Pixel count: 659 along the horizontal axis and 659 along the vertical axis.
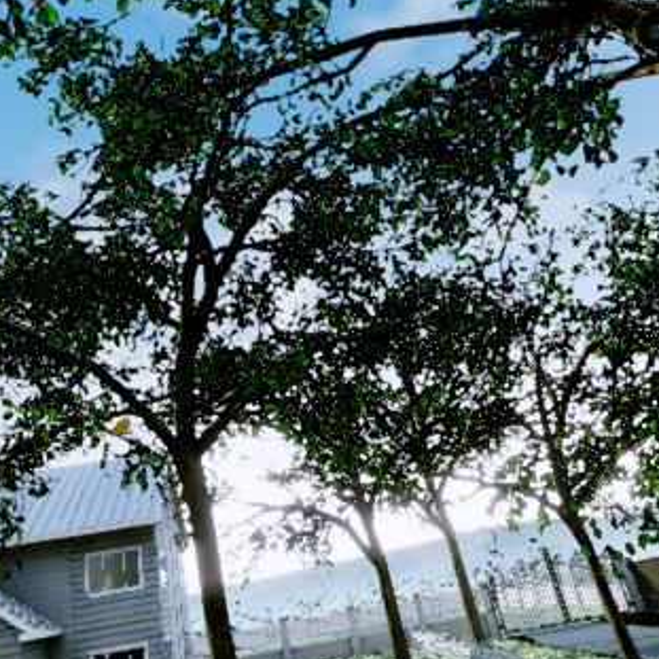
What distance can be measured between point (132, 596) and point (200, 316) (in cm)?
1445

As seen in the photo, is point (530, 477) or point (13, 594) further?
point (13, 594)

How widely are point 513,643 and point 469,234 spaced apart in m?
30.1

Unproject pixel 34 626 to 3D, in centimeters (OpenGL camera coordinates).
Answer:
(-933, -902, -2173)

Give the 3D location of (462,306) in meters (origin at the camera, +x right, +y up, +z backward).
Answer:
(3.48, 0.82, -19.13)

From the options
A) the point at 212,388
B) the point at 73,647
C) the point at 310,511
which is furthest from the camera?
the point at 73,647

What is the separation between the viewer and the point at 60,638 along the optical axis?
23.9 meters

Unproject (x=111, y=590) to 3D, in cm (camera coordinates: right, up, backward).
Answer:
(-781, -886, -2452)

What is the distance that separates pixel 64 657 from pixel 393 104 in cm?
2476

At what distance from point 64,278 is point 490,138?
11.1m

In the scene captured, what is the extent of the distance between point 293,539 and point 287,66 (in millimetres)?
13002

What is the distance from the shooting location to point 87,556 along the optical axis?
2474 centimetres

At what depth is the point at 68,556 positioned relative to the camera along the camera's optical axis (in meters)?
24.7

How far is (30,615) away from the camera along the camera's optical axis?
2265 cm

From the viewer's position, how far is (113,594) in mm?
24470

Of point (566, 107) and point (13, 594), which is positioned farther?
point (13, 594)

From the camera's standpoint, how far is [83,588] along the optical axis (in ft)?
80.1

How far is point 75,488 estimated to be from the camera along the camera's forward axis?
28.0 m

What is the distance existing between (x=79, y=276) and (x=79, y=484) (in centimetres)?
1716

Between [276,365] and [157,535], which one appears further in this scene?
[157,535]

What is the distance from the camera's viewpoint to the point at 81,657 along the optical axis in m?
23.8

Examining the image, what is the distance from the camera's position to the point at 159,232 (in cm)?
511

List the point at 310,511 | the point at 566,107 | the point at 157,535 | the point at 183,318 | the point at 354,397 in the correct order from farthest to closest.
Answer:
1. the point at 157,535
2. the point at 310,511
3. the point at 183,318
4. the point at 354,397
5. the point at 566,107
